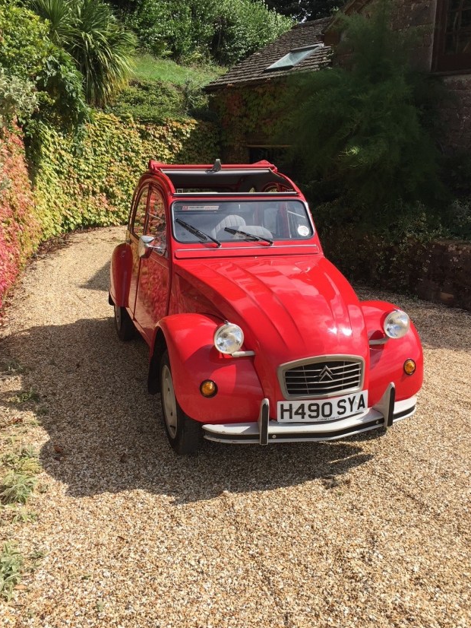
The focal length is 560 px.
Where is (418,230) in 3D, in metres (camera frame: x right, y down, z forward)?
(2.98, -1.35, 9.04)

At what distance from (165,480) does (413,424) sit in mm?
2118

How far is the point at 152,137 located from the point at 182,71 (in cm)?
903

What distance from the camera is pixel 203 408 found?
3.54 metres

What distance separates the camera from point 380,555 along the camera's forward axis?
3.05 m

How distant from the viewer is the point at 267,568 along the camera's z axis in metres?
2.95

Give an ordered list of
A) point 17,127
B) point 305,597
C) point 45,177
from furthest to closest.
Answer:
point 45,177, point 17,127, point 305,597

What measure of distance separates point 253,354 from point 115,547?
1.38 meters

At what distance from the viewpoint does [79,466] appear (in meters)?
3.89

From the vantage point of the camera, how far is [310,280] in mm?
4261

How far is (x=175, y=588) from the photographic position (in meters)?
2.80

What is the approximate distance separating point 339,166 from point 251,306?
6.02 m

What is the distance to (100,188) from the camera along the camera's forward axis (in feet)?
47.9

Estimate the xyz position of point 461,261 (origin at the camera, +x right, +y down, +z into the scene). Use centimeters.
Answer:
(338, -79, 833)

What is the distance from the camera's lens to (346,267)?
10.1 metres

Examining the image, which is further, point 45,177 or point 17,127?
point 45,177

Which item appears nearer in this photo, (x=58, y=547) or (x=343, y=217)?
(x=58, y=547)

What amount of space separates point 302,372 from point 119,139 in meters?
13.0

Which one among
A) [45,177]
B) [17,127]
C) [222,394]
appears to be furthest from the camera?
[45,177]

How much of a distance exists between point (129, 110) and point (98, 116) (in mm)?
2486

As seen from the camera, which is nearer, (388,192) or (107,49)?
(388,192)

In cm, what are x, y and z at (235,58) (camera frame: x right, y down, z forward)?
(-2, -1283, 2788)

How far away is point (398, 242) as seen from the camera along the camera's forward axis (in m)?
9.19
